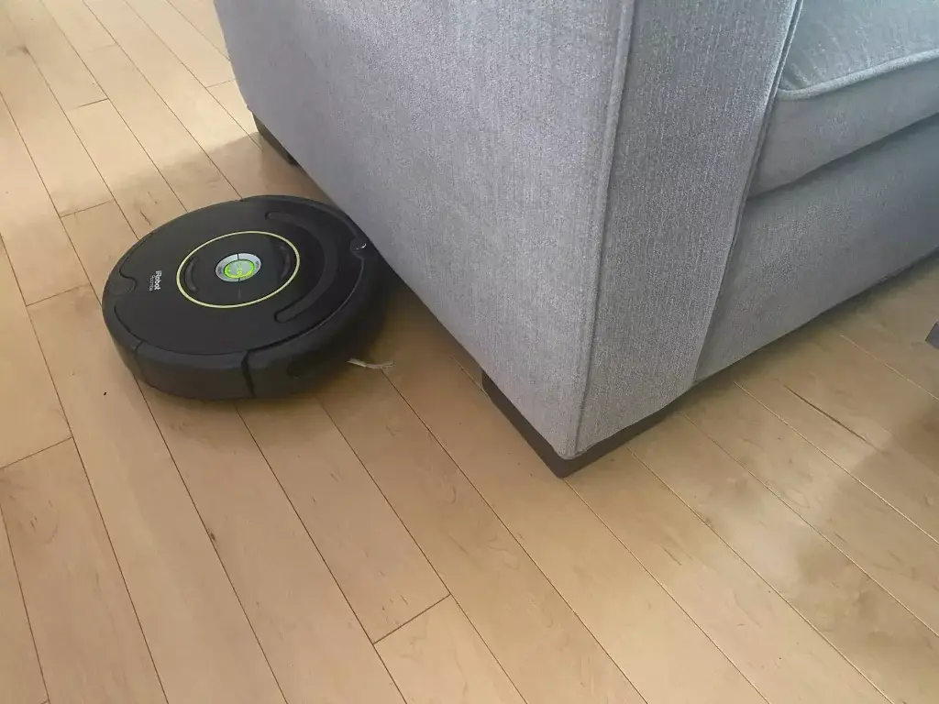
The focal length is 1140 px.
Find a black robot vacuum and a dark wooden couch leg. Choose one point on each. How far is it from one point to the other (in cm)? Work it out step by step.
Black robot vacuum: pixel (245, 298), depth ≈ 132.9 cm
Dark wooden couch leg: pixel (548, 451), depth ≈ 123.2 cm
Difference in the image plane ≈ 38.5 cm
Depth difference = 132.9 − 123.2 = 9.7 cm
Distance = √(difference in the image plane² + depth difference²) = √(38.5² + 9.7²) = 39.7 cm
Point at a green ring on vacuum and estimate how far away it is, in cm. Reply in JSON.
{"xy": [247, 302], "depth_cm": 132.4}
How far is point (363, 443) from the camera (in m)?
1.28
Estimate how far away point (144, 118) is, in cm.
181.5
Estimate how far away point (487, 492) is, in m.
1.23
